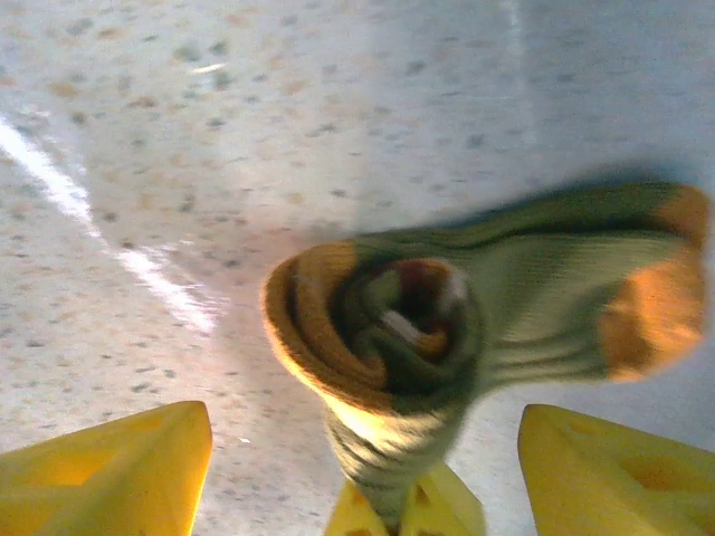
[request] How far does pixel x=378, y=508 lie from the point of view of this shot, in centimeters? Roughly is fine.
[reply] ~13 cm
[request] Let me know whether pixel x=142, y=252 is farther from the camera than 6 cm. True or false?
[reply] true
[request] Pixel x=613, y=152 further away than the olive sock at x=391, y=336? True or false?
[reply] true
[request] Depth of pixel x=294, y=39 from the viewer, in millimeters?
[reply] ~91 mm
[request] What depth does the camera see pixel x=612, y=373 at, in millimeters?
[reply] ~178 mm
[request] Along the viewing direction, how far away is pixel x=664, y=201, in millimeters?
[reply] ~140 mm
